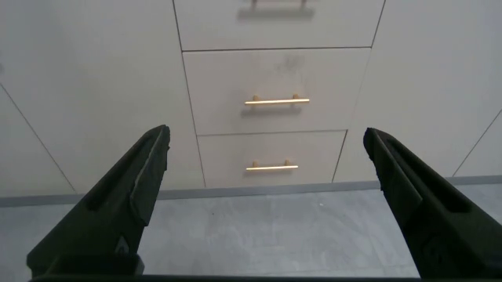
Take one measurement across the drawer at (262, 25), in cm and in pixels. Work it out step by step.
Actual size ≈ 43.7 cm
Edge pixels: (179, 25), (376, 25)
Apparent size = 376 - 179 = 197 px
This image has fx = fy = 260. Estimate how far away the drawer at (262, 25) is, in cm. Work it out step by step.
Distance = focal length × actual size / apparent size = 260 × 43.7 / 197 = 57.7 cm
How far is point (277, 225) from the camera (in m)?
0.810
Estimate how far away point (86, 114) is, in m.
0.649
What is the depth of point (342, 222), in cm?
82.4
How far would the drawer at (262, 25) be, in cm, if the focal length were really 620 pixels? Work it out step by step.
Distance = focal length × actual size / apparent size = 620 × 43.7 / 197 = 137.5 cm
